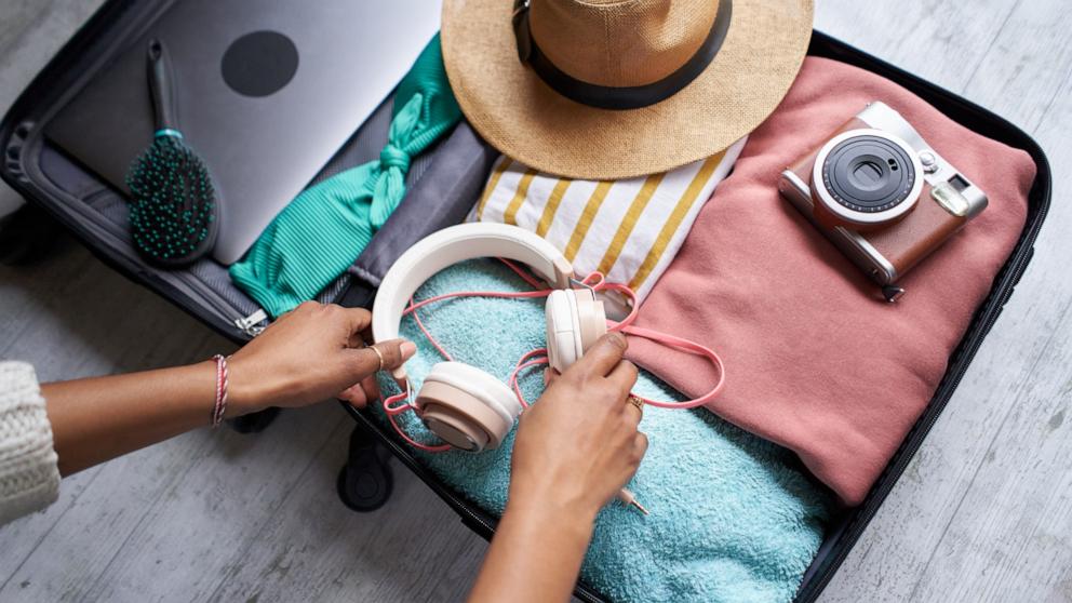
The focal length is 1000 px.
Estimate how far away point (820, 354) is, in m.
0.810
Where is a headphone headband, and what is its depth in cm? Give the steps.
Location: (454, 253)
Opposite edges: (376, 296), (543, 238)
Apparent size = sqrt((543 - 376)**2 + (296 - 238)**2) = 177 px
Actual size ~ 14.7 cm
Distance = focal length * actual size / apparent size = 1000 * 14.7 / 177 = 83.1 cm
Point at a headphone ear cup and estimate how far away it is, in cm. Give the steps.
Location: (467, 406)
Opposite edges: (421, 384), (510, 428)
Apparent size = sqrt((510 - 421)**2 + (428 - 384)**2) = 99 px
Actual size ~ 7.5 cm
Distance = focal length * actual size / apparent size = 1000 * 7.5 / 99 = 75.8 cm
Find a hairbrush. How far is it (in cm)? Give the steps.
Location: (170, 182)
Opposite edges: (155, 39), (178, 266)
Apparent size = sqrt((178 - 155)**2 + (266 - 39)**2) = 228 px
Actual size ~ 20.2 cm
Distance = focal length * actual size / apparent size = 1000 * 20.2 / 228 = 88.6 cm
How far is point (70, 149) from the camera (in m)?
0.924
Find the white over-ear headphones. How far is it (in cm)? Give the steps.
Location: (467, 385)
Opposite edges: (443, 439), (523, 229)
Apparent size = sqrt((523 - 443)**2 + (439 - 229)**2) = 225 px
Actual size ~ 17.4 cm
Distance = focal length * actual size / apparent size = 1000 * 17.4 / 225 = 77.3 cm
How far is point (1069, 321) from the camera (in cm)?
98.8
